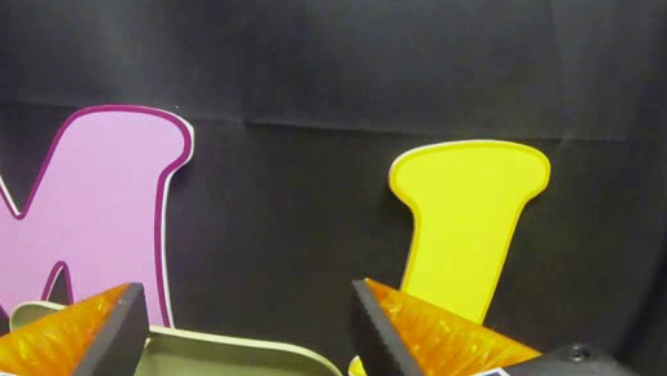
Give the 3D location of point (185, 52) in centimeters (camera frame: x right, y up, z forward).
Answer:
(-11.7, 12.2, 29.9)

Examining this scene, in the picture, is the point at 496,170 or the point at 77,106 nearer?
the point at 77,106

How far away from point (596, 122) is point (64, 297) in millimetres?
560

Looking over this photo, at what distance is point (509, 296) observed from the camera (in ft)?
1.267

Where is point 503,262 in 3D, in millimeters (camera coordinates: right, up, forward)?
(164, -86, 371)

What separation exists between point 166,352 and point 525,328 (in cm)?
39.0

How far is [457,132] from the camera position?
1.105ft

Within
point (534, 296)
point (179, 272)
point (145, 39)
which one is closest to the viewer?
point (145, 39)

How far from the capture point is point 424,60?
0.324 metres

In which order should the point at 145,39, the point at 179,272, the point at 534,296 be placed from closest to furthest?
the point at 145,39 < the point at 179,272 < the point at 534,296

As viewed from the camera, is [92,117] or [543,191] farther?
[543,191]

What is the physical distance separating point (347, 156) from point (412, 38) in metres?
0.123

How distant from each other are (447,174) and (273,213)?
147mm

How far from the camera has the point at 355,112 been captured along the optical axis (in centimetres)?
32.3

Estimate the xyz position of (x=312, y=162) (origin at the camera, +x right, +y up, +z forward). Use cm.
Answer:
(-1.6, 2.2, 32.6)

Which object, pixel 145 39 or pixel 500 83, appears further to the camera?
pixel 500 83

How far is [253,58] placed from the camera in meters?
0.307

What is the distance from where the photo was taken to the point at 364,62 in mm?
318

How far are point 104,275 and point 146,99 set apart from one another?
0.601 feet

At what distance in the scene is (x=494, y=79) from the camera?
0.337m

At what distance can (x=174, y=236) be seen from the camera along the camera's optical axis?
32.4cm

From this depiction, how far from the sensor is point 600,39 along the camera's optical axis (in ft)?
1.181

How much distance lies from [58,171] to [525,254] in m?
0.439
